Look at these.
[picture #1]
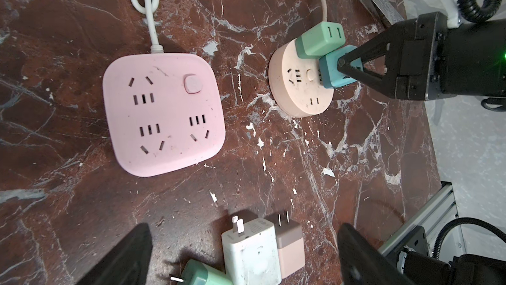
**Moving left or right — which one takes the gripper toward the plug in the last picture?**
right

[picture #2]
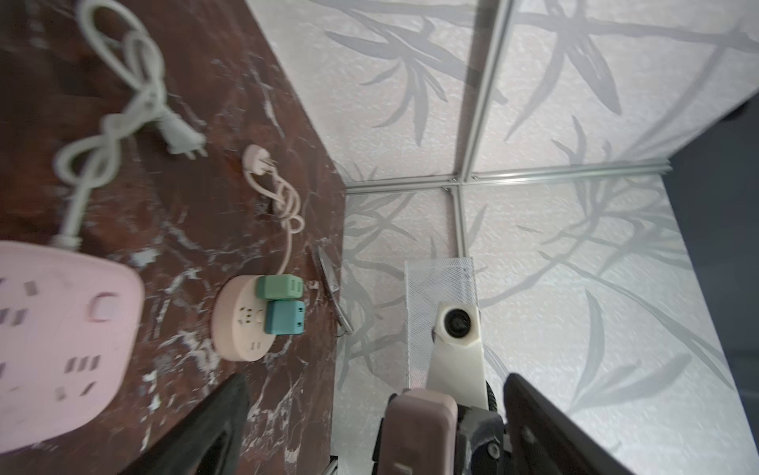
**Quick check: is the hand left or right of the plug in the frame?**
right

